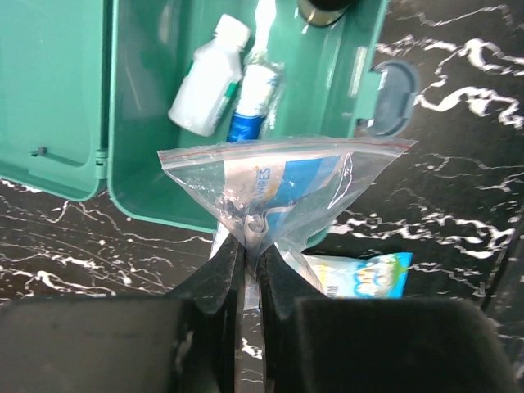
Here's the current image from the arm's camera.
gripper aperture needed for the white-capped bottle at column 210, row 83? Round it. Roughly 4cm.
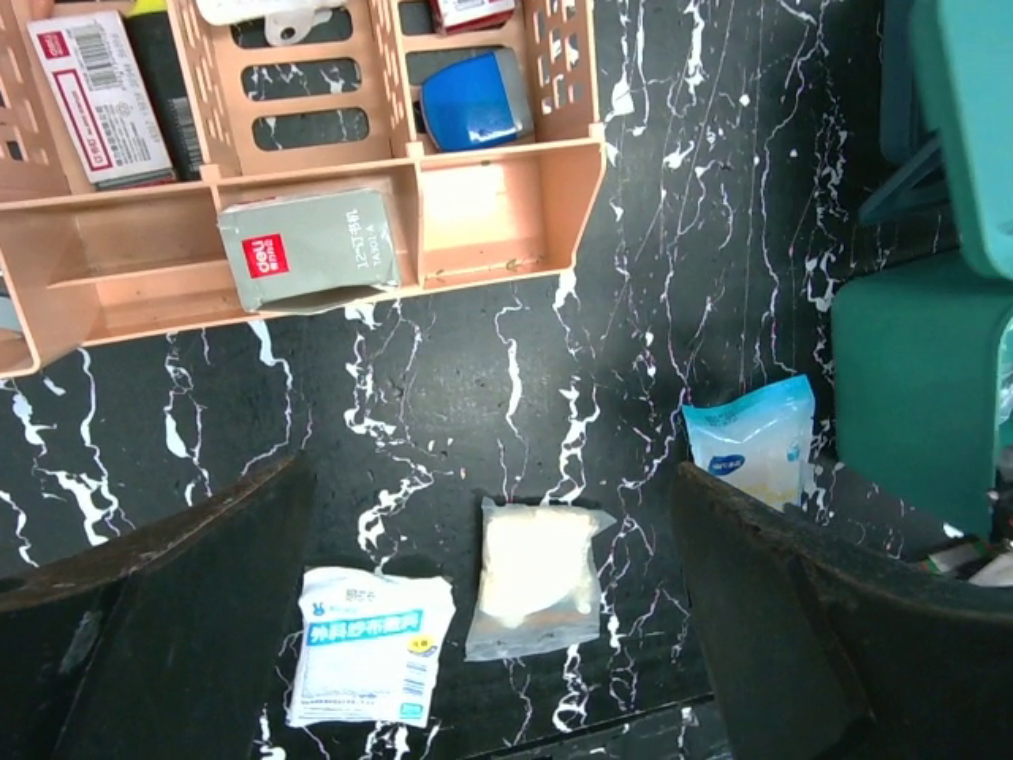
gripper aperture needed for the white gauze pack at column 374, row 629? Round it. Roughly 9cm.
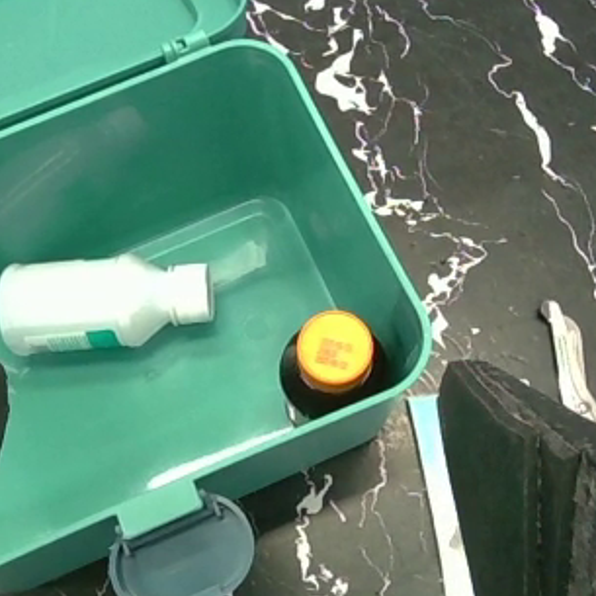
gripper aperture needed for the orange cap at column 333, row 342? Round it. Roughly 3cm.
